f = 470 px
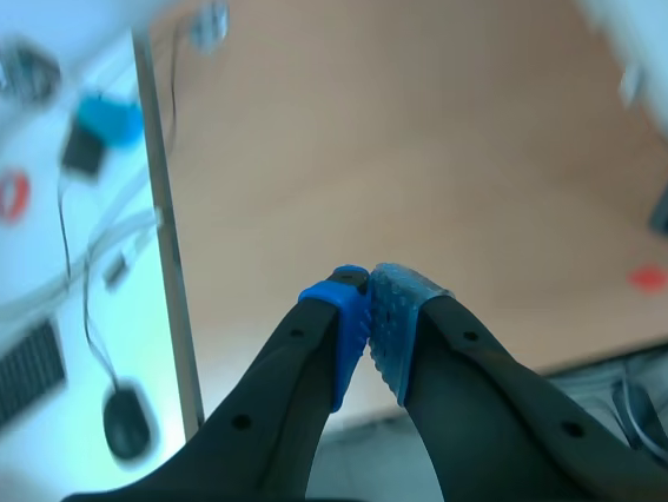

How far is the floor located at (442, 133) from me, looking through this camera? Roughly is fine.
49cm
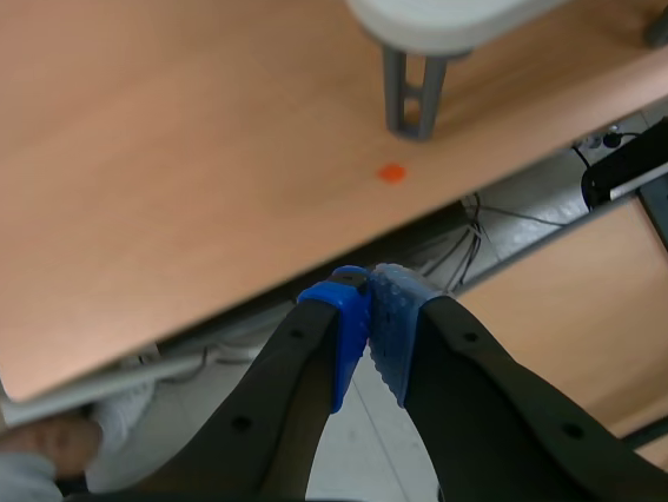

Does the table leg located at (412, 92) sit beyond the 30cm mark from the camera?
Yep
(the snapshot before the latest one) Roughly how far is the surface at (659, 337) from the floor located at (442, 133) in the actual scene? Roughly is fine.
27cm
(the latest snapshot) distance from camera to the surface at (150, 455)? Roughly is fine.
124cm
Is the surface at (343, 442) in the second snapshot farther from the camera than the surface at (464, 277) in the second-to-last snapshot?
Yep
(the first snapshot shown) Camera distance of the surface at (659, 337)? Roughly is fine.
38cm
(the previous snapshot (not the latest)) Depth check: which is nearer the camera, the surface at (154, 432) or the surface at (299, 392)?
The surface at (299, 392)
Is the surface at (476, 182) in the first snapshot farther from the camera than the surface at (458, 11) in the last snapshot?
Yep
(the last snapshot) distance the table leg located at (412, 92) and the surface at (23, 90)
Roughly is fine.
44cm
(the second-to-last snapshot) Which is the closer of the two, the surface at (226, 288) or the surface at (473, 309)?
The surface at (473, 309)
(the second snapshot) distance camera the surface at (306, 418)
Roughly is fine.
9cm
